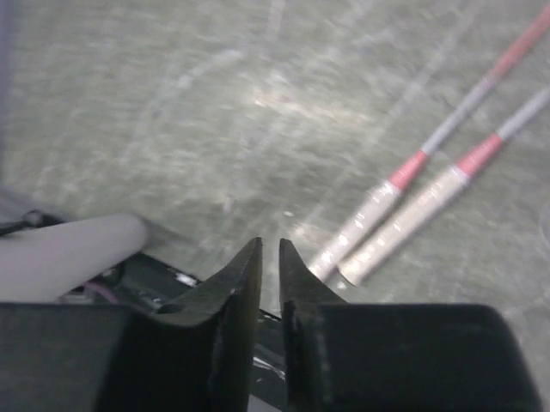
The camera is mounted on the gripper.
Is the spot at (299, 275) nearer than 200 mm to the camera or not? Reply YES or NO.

YES

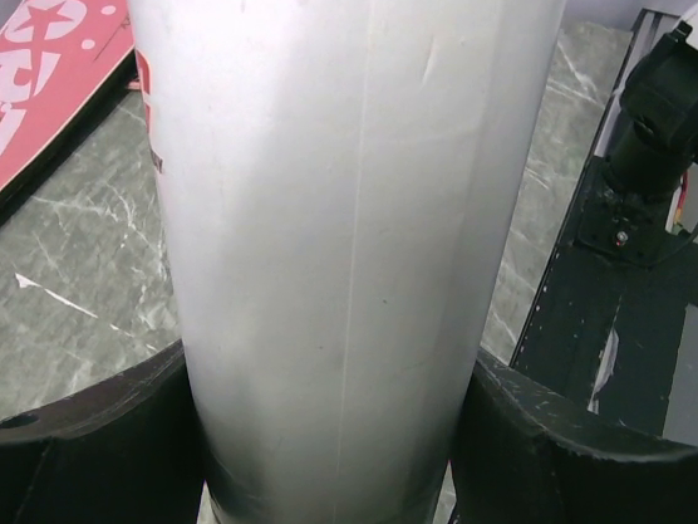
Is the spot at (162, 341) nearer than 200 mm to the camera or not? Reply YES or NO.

NO

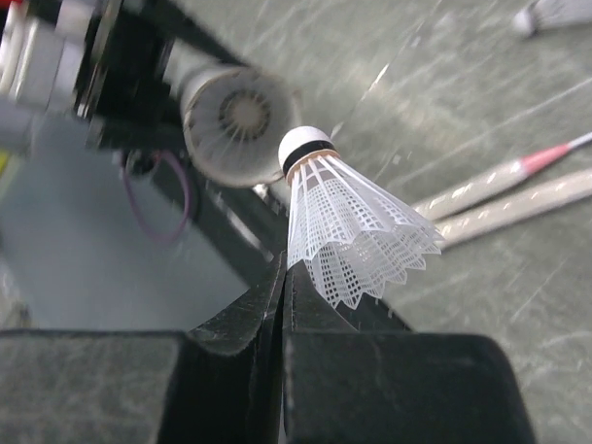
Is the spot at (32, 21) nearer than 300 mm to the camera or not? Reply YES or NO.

YES

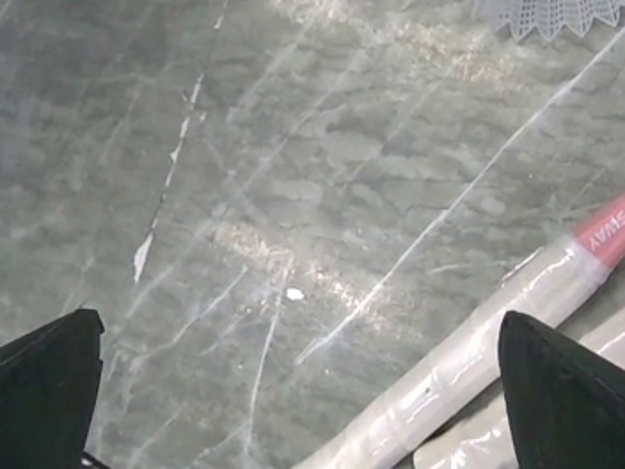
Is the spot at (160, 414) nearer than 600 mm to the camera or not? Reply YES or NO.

YES

